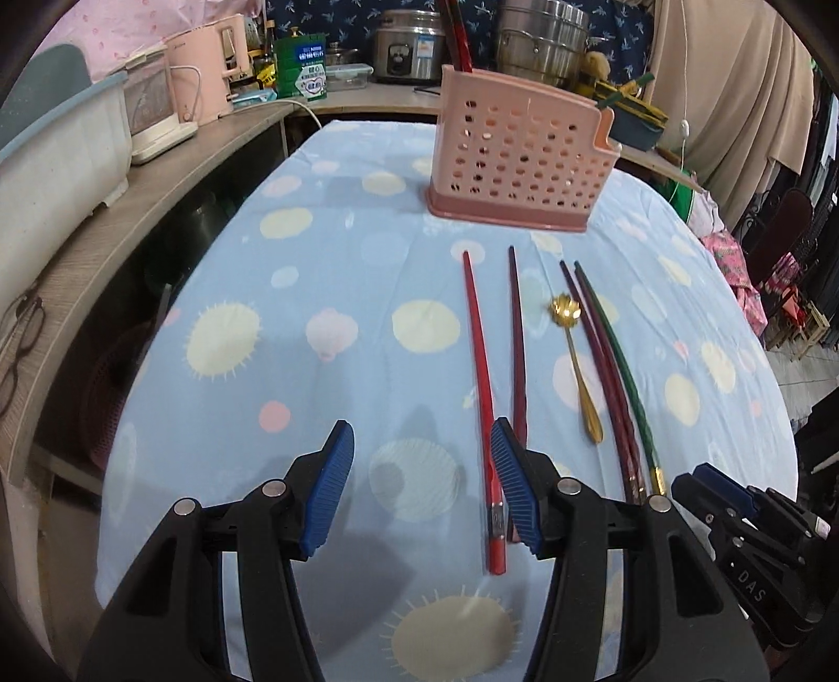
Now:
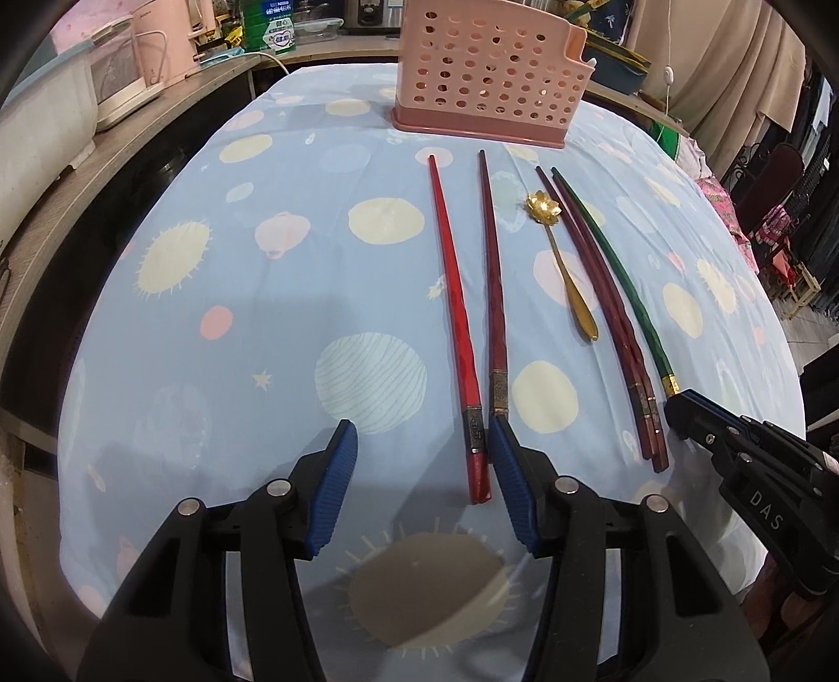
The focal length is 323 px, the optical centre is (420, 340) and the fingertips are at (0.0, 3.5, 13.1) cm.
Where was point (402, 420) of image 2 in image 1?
[439, 513]
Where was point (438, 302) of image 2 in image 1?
[471, 412]
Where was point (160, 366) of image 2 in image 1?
[220, 450]
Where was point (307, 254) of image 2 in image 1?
[356, 357]
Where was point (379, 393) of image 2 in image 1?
[421, 489]
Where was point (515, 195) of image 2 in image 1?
[540, 295]
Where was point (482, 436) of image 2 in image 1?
[502, 526]
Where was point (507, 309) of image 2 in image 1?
[529, 417]
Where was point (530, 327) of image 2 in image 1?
[547, 430]
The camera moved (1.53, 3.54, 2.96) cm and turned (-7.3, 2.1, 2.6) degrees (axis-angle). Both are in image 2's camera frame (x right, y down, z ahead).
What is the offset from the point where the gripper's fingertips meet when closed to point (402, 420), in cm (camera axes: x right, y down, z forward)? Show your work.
Same point in image 1: (439, 513)
Lens distortion: too large to triangulate
Depth by eye ≈ 12.9 cm
Right of the camera = (x − centre x) × depth / focal length = (402 − 420) × 12.9 / 323 = -0.7 cm
Down from the camera = (y − centre y) × depth / focal length = (420 − 340) × 12.9 / 323 = 3.2 cm
Offset = (right, down, depth) − fingertips = (-0.7, 3.2, 12.9) − (0.0, 3.5, 13.1) = (-0.7, -0.3, -0.2) cm
Between the fingers? yes
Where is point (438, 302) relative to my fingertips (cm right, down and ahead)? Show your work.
Same point in image 1: (471, 412)
Lens distortion: small
Corrected for the turn = (471, 412) rotated by (7.3, -2.1, -2.6) degrees = (460, 367)
Shift in y = 367 − 302 = 65 px
Pixels from centre = 367 − 340 = 27 px
Depth = (focal length × move down − pixels from centre × move ahead) / shift = (323 × 3.54 − 27 × 2.96) / 65 = (1143.42 − 79.92) / 65 = 1063.5 / 65 = 16.4 cm
Right of the camera = (x − centre x) × depth / focal length = (438 − 420) × 16.4 / 323 = 0.9 cm
Down from the camera = (y − centre y) × depth / focal length = (302 − 340) × 16.4 / 323 = -1.9 cm
Offset = (right, down, depth) − fingertips = (0.9, -1.9, 16.4) − (0.0, 3.5, 13.1) = (0.9, -5.4, 3.3) cm
Between the fingers? no
